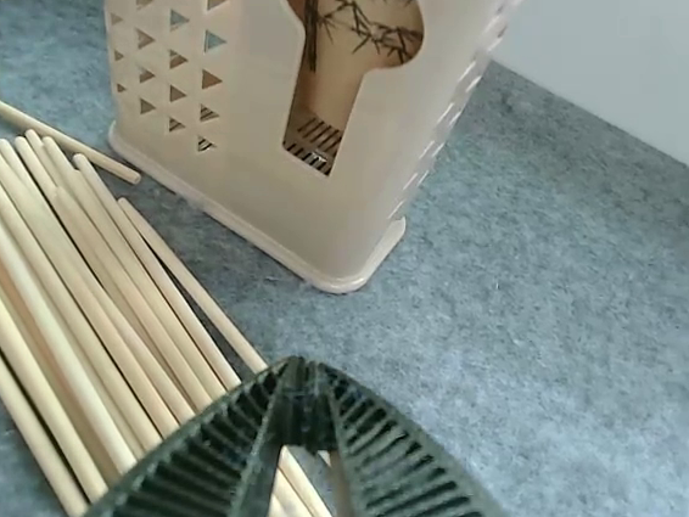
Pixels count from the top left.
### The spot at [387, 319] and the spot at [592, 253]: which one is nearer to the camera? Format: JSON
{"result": "spot at [387, 319]"}

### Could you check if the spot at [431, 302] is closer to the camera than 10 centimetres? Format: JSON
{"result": false}

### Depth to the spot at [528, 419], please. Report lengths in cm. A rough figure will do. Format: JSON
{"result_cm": 23}

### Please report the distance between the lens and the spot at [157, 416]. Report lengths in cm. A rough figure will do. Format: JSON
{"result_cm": 18}

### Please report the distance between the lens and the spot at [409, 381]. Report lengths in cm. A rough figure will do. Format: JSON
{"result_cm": 22}

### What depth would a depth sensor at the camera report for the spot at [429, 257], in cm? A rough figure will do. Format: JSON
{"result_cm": 27}

